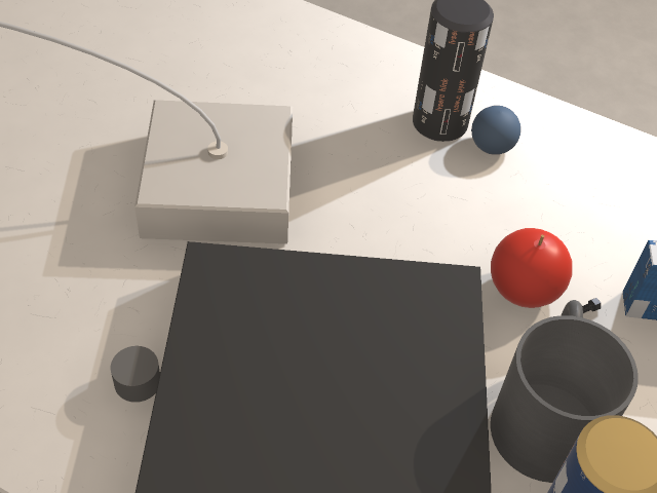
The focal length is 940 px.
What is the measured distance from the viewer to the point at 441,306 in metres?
0.706

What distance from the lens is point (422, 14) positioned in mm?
2135

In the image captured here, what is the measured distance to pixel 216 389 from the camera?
650mm

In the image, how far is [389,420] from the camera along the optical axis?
0.642 m

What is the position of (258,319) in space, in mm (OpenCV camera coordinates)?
(-52, 54, 689)

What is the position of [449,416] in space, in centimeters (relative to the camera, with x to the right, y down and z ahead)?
(8.3, 11.7, 64.7)

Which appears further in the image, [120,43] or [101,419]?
[120,43]

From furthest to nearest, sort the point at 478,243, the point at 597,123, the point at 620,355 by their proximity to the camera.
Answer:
the point at 597,123
the point at 478,243
the point at 620,355

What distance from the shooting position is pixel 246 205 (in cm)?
75.3

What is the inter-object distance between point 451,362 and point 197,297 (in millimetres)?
193

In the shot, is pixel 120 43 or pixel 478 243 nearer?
pixel 478 243

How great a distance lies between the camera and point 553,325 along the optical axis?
64.5 cm

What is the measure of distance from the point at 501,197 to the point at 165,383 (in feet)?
1.153

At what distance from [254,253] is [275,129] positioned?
5.28 inches

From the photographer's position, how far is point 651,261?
708mm

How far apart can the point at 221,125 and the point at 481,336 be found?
0.957 feet

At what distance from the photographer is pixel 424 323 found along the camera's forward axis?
2.281ft

